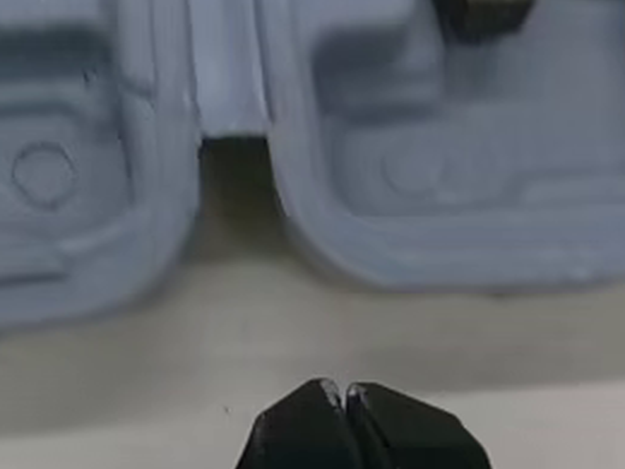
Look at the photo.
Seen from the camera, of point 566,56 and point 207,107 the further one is point 566,56.
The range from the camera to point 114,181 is 112 mm.
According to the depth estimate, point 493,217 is 109 mm from the camera.
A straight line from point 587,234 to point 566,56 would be 30 mm long.
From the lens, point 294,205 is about 105 mm away.
